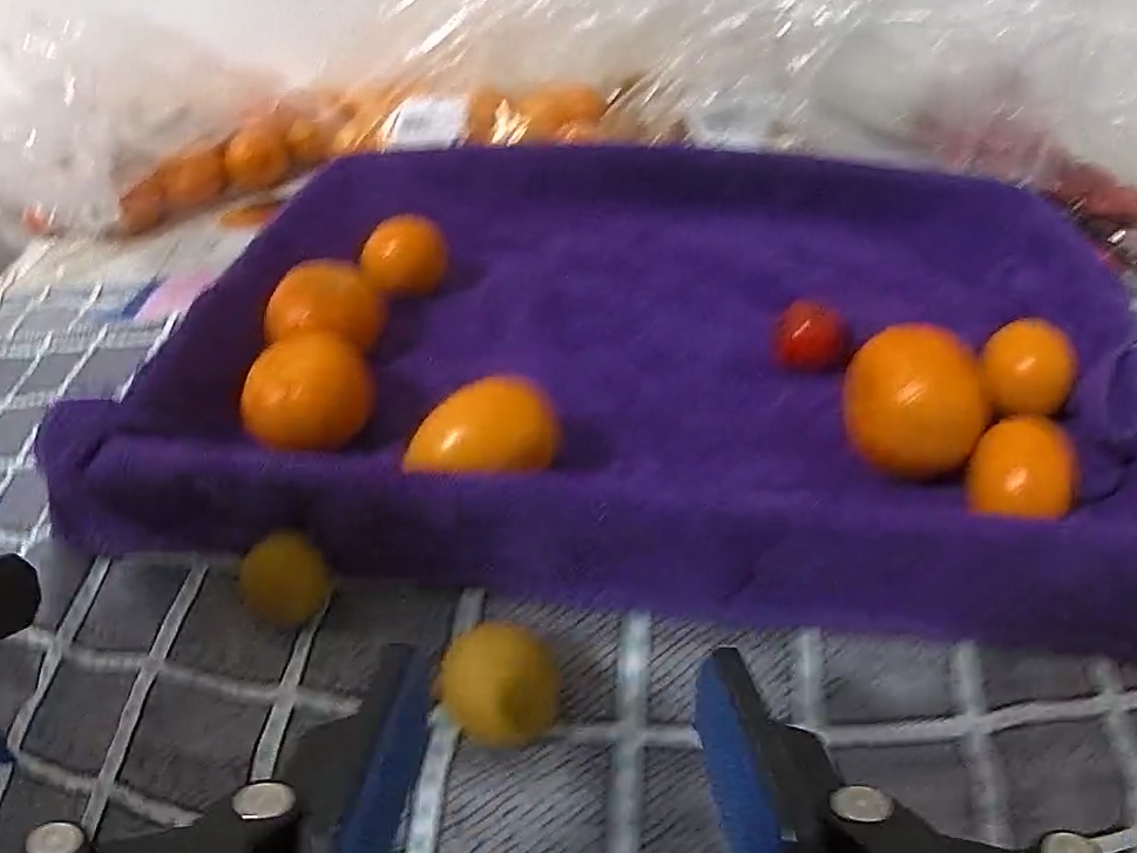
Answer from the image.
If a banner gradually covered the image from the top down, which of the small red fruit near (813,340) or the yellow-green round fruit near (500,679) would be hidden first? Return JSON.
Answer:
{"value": "the small red fruit"}
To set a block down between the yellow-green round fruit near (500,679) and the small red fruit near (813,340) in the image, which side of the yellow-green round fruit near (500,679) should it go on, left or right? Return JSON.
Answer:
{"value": "right"}
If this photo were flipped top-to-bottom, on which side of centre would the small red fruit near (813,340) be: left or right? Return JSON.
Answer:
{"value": "right"}
